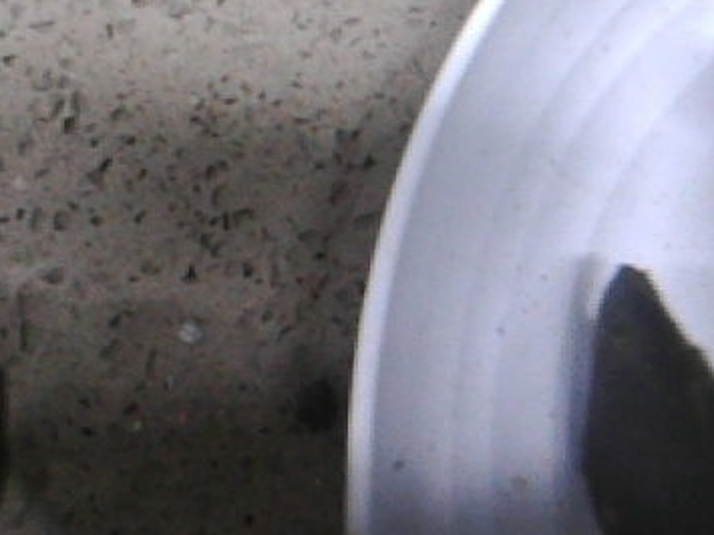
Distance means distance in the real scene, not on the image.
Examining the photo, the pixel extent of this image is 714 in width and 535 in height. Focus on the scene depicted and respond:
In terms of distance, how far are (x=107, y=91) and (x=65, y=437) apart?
48mm

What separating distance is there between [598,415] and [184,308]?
0.185ft

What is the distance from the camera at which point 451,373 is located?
0.412 ft

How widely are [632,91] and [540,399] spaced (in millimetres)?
45

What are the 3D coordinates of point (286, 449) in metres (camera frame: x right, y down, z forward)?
(-0.010, 0.024, 0.135)

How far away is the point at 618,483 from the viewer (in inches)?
4.32

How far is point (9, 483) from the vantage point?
130 millimetres

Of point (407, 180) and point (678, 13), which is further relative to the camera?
point (678, 13)

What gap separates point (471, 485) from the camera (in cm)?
12.7

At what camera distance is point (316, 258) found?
0.140 meters

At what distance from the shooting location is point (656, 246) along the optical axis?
0.142 m

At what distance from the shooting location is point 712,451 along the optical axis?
0.302 feet

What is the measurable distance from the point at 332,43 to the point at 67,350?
0.058 m

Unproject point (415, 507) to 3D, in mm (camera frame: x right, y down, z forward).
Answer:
(7, 27, 117)

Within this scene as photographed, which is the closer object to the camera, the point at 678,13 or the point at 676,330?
the point at 676,330

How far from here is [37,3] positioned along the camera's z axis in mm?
141

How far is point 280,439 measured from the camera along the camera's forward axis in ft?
0.445

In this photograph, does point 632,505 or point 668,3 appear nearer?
point 632,505

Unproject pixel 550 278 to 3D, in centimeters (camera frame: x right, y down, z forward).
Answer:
(2.6, 0.1, 13.7)

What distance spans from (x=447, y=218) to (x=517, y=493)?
0.125ft
